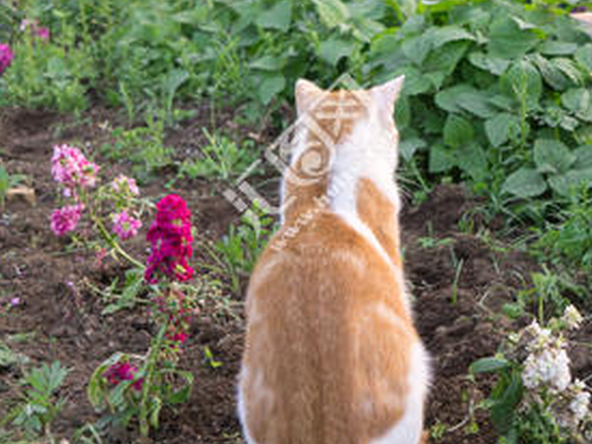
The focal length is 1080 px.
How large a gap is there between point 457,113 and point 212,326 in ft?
4.49

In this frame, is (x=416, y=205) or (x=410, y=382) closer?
(x=410, y=382)

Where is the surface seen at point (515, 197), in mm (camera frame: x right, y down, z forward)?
(841, -95, 4143)

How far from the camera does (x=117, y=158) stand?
4.76 m

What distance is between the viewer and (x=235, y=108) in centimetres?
507

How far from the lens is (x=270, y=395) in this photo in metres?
2.76

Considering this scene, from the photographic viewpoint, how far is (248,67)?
5034mm

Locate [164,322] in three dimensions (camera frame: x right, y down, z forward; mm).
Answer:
(-377, 286, 3139)

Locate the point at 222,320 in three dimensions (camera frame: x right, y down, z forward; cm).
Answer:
(-25, 34, 376)

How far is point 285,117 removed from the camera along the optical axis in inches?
193

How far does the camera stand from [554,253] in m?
3.91

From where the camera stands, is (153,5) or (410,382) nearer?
(410,382)

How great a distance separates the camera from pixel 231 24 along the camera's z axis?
17.3ft

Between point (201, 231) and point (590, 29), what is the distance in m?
1.71

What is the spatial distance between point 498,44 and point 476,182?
57 cm

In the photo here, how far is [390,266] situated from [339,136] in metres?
0.43

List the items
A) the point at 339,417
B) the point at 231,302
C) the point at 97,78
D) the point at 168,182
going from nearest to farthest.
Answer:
the point at 339,417, the point at 231,302, the point at 168,182, the point at 97,78

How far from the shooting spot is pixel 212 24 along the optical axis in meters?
5.21

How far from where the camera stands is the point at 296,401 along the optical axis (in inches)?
105

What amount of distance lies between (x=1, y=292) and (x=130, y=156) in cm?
105

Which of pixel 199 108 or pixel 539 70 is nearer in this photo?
pixel 539 70

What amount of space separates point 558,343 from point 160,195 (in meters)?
2.11

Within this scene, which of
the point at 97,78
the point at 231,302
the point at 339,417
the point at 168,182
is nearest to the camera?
the point at 339,417
